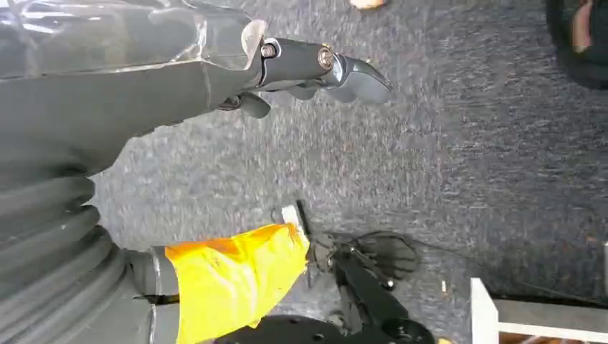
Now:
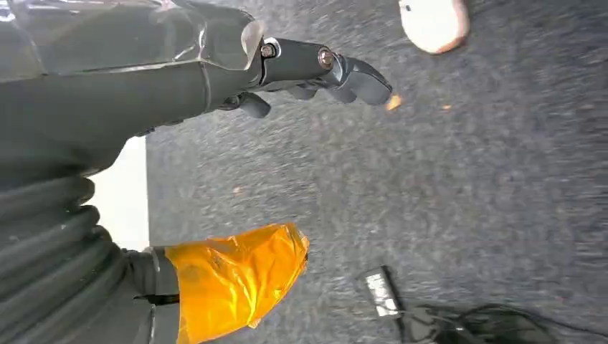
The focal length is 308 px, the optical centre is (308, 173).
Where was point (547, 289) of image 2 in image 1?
[420, 219]
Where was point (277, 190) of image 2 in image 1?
[203, 125]
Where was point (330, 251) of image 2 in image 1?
[251, 184]
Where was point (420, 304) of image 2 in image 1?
[324, 231]
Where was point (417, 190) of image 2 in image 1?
[334, 134]
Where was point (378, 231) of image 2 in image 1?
[296, 169]
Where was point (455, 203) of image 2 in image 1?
[363, 148]
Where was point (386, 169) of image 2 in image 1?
[309, 113]
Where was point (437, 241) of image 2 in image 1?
[344, 179]
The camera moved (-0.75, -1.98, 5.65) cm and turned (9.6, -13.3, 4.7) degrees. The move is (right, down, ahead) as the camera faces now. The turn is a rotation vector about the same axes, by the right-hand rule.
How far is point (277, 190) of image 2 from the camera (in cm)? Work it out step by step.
Match in image 1: (203, 125)
Lens distortion: small
Without the rotation = (203, 125) rotated by (-9.6, 13.3, -4.7) degrees = (278, 184)
Shift in y = 184 - 190 = -6 px, too small to triangulate
Depth by eye ≈ 89.5 cm
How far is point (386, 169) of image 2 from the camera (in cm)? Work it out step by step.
Match in image 1: (309, 113)
Lens distortion: small
Without the rotation = (309, 113) rotated by (-9.6, 13.3, -4.7) degrees = (378, 162)
Shift in x = 378 - 386 = -8 px, too small to triangulate
Depth by eye ≈ 71.4 cm
